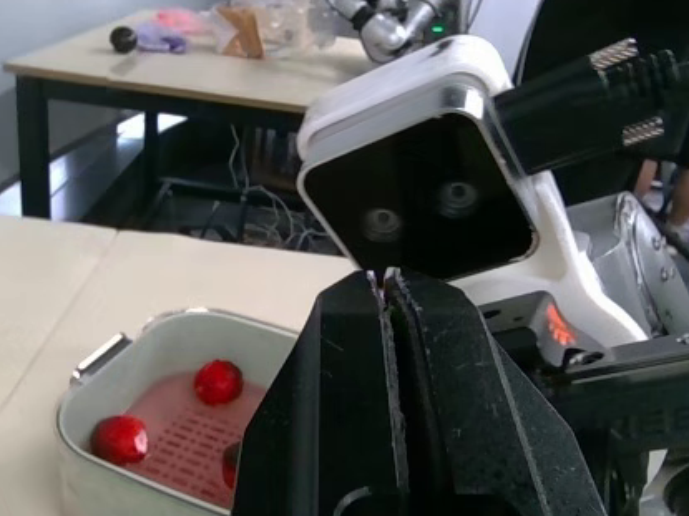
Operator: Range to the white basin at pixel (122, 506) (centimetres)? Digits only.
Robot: 30.1
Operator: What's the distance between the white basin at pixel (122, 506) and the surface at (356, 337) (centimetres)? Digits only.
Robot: 27.1
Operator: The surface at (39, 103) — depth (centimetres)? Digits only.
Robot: 120.0
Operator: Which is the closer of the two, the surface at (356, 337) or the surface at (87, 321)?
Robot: surface at (356, 337)
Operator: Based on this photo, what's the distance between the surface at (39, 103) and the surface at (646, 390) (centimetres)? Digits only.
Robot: 128.4
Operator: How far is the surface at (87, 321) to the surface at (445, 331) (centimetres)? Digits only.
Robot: 49.9
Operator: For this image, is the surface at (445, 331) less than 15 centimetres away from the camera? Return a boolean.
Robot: true
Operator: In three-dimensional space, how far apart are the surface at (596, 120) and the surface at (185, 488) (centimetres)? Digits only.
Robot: 29.9
